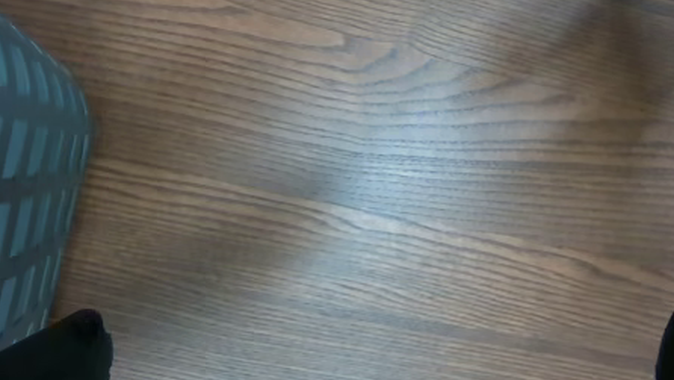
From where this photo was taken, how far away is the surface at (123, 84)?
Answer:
About 338 mm from the camera.
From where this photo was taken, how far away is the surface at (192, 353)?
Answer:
About 352 mm from the camera.
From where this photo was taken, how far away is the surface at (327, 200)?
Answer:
About 357 mm from the camera.
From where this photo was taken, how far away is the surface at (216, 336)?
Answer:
About 353 mm from the camera.
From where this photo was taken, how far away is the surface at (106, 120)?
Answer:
About 338 mm from the camera.
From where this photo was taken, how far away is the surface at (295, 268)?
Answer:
About 357 mm from the camera.
